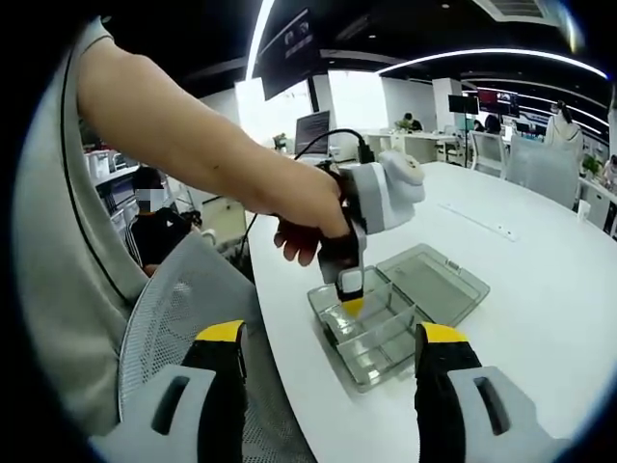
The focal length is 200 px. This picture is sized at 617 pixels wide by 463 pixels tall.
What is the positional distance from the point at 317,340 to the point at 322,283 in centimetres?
12.5

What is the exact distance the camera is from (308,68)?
63.4cm

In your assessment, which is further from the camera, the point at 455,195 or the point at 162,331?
the point at 455,195

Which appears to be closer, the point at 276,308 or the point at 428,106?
the point at 276,308

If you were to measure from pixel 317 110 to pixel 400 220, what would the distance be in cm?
99.4

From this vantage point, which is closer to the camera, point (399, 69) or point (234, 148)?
point (234, 148)

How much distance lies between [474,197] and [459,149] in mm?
3840

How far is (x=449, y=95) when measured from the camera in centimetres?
254.6

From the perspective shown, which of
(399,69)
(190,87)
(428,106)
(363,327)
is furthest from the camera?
(428,106)

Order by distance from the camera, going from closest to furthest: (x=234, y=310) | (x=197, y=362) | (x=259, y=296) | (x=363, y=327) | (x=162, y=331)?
1. (x=197, y=362)
2. (x=162, y=331)
3. (x=363, y=327)
4. (x=234, y=310)
5. (x=259, y=296)

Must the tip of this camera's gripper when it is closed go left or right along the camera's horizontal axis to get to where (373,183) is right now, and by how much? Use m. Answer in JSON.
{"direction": "right", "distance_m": 0.031}

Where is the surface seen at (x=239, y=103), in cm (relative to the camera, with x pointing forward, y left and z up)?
(326.5, 174.3, 268.3)

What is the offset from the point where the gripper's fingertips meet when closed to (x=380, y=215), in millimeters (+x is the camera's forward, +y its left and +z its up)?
(48, -38, 72)

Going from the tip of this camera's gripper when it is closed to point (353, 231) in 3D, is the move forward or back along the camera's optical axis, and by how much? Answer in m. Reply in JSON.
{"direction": "forward", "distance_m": 0.054}

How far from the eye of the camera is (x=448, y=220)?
489mm

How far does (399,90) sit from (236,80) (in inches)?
162.38

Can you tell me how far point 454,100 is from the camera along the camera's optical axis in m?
2.53

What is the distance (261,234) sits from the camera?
0.58m

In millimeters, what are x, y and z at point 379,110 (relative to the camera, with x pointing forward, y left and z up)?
(4374, -1396, 3179)

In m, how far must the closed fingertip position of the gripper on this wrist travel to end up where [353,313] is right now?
0.12

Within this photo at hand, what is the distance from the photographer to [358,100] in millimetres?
4130

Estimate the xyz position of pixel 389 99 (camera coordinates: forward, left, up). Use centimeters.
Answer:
(432.4, -172.5, 357.0)

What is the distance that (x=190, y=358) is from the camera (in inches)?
2.48

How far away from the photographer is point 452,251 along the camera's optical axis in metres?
0.38

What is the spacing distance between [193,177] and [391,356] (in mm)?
293

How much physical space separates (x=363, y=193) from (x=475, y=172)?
113.5cm

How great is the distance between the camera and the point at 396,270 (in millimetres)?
322
